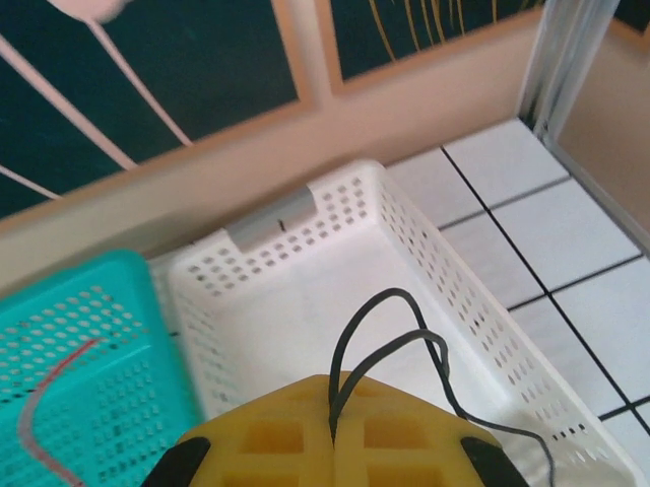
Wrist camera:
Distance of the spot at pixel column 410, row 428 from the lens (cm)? Roughly 7.0 cm.
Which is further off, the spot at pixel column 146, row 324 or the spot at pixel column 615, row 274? The spot at pixel column 615, row 274 is further away.
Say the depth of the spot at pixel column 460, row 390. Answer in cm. Roughly 32.0 cm from the viewpoint.
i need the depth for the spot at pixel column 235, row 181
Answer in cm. Depth: 41.2 cm.
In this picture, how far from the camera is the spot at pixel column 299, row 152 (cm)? The camera is 41.1 cm from the spot at pixel column 299, row 152.
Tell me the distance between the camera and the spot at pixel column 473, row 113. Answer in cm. About 45.4 cm from the camera.
